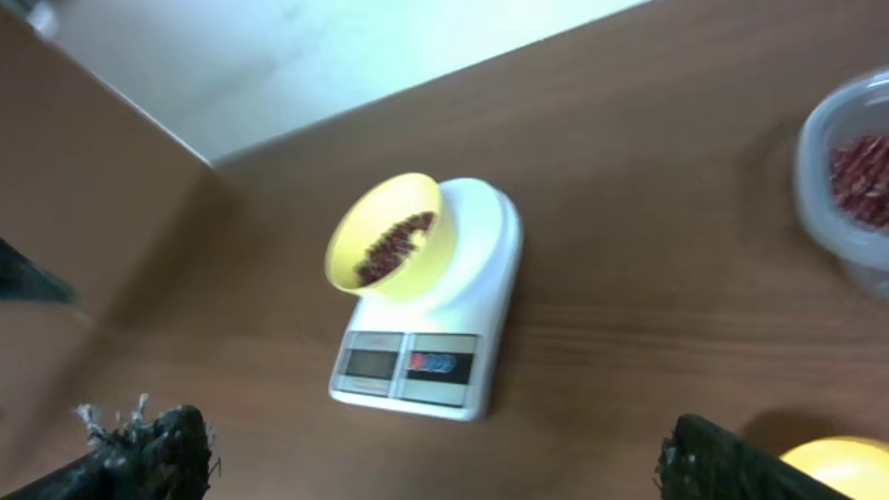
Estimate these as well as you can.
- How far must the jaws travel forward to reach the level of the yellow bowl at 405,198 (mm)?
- 355mm
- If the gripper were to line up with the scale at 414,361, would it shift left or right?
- left
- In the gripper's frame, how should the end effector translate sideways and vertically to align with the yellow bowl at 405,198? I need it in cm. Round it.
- 4cm left and 6cm down
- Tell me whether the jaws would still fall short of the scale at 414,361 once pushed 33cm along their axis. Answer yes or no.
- no
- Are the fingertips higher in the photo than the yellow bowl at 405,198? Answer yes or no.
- no
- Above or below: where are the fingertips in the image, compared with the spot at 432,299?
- below
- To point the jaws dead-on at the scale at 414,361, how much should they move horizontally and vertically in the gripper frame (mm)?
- 24mm left and 165mm down
